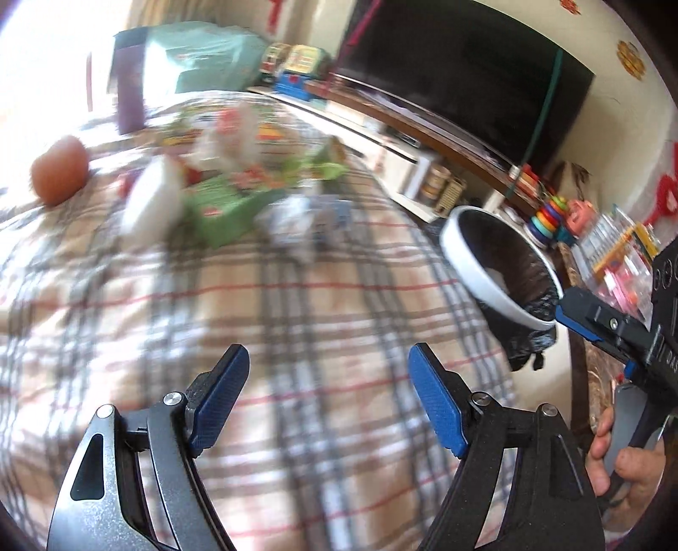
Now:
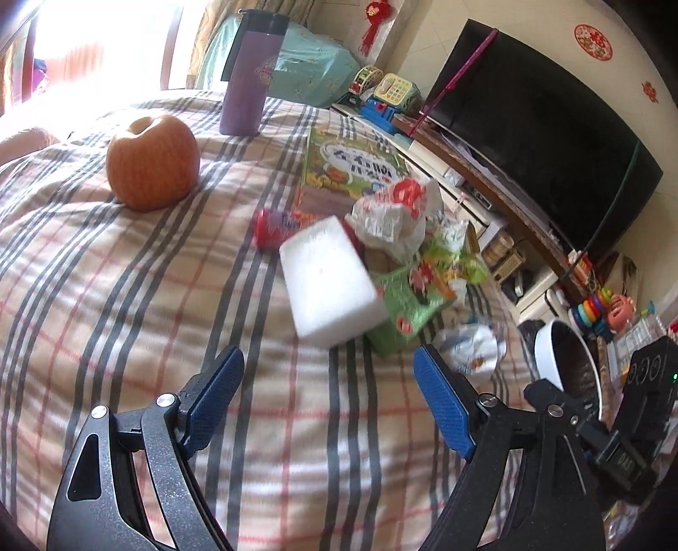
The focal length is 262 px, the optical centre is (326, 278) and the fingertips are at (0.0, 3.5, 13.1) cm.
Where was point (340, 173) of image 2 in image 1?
[196, 131]
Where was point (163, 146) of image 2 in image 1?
[61, 156]
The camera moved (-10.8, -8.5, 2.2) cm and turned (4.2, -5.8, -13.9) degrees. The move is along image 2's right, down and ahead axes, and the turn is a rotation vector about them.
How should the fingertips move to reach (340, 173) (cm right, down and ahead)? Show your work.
Same point in image 1: (196, 131)
Lens distortion: too large to triangulate
Estimated depth: about 28.1 cm
Right of the camera: about 1.5 cm
Down from the camera: about -12.0 cm
Offset = (right, down, depth) - fingertips = (1.5, -12.0, 28.1) - (0.0, 3.5, 13.1) = (1.5, -15.5, 15.0) cm
Between the fingers? no
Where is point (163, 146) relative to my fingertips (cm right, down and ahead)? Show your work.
Same point in image 1: (61, 156)
Lens distortion: too large to triangulate
Estimated depth: about 16.4 cm
Right of the camera: about -13.3 cm
Down from the camera: about -10.9 cm
Offset = (right, down, depth) - fingertips = (-13.3, -10.9, 16.4) - (0.0, 3.5, 13.1) = (-13.3, -14.4, 3.3) cm
Between the fingers? no
